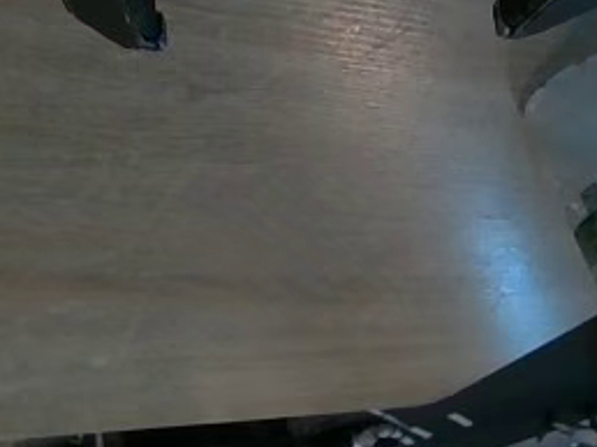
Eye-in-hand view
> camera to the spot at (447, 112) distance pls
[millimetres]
346 mm
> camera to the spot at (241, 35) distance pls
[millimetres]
267 mm
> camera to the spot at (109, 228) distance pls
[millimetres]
365 mm
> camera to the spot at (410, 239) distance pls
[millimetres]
465 mm
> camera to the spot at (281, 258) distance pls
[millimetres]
443 mm
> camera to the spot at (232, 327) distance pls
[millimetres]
525 mm
